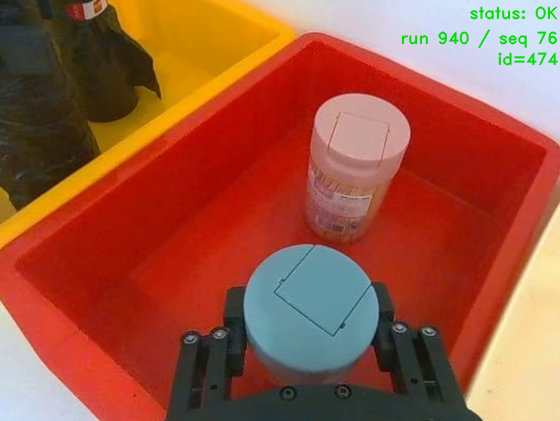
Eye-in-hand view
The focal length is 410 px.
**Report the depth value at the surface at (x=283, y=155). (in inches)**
approx. 11.7 inches

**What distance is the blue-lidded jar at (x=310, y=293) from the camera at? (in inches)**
approx. 6.0 inches

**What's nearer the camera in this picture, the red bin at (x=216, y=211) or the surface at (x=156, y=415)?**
the surface at (x=156, y=415)

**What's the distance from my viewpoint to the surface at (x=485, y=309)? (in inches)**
approx. 6.4 inches

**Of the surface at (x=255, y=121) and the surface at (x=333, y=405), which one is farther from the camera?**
the surface at (x=255, y=121)

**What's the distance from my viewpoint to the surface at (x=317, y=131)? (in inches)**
approx. 8.0 inches

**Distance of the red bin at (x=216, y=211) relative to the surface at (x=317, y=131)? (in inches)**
approx. 3.8 inches

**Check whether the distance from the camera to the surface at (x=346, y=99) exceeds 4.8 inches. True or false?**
true

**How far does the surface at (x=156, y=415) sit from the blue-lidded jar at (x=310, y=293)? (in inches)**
approx. 2.6 inches

